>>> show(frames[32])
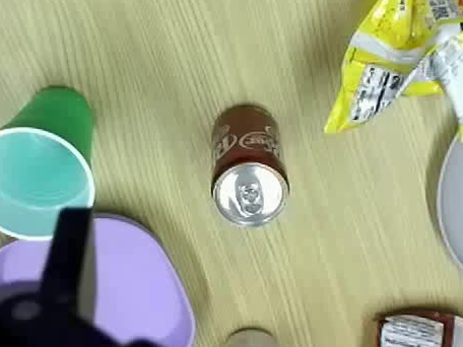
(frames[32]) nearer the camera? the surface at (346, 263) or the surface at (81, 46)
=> It looks like the surface at (81, 46) is nearer.
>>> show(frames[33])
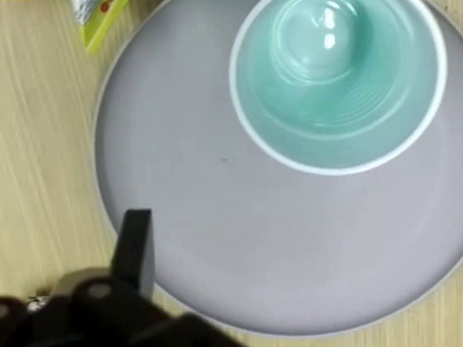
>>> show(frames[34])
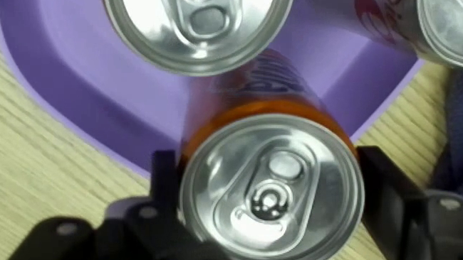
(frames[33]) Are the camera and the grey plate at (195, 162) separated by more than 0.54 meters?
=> no
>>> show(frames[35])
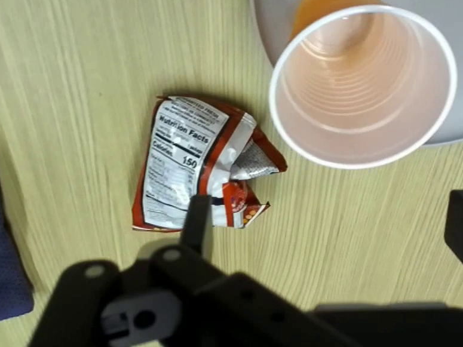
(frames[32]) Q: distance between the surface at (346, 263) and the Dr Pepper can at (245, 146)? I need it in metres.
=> My estimate is 0.190 meters.
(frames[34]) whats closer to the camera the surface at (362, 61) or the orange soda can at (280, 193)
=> Should be the orange soda can at (280, 193).
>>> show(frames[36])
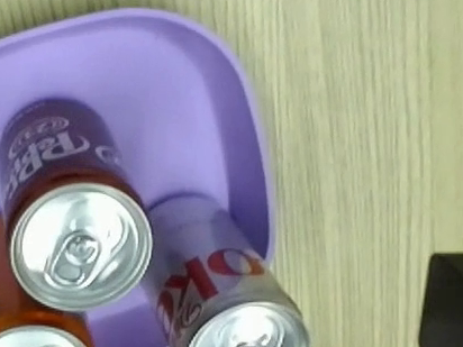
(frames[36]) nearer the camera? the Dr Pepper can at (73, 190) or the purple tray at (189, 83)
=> Pretty sure it's the Dr Pepper can.
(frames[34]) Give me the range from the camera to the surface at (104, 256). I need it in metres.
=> Maybe 0.114 meters.
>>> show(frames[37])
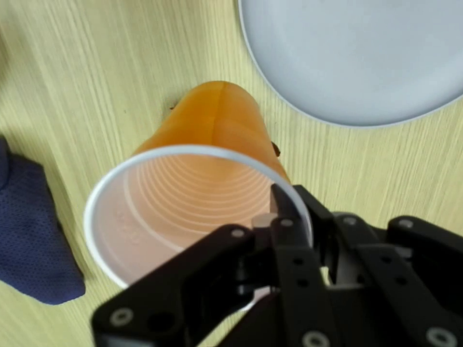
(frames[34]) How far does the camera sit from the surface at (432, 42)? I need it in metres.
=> About 0.166 meters from the camera.
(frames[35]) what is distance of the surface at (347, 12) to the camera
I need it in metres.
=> Approximately 0.204 meters.
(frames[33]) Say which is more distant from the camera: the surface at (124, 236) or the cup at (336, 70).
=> The cup at (336, 70) is the farther one.
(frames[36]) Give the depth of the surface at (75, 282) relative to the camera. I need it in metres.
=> Somewhere near 0.308 meters.
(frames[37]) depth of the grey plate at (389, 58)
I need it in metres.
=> It's 0.331 meters away.
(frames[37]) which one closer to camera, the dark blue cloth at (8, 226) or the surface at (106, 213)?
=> The surface at (106, 213) is closest.
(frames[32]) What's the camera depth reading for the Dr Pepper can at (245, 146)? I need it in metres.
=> It's about 0.556 meters away.
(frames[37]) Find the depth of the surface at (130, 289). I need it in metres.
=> Estimated at 0.095 meters.
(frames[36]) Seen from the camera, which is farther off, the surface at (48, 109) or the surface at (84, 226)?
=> My answer is the surface at (48, 109).
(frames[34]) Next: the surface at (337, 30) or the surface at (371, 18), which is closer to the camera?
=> The surface at (371, 18) is in front.
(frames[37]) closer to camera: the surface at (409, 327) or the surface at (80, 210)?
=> The surface at (409, 327), I think.
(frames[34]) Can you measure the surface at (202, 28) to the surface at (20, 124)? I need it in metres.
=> roughly 0.152 meters
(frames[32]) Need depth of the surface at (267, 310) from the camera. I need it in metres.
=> Close to 0.712 meters.
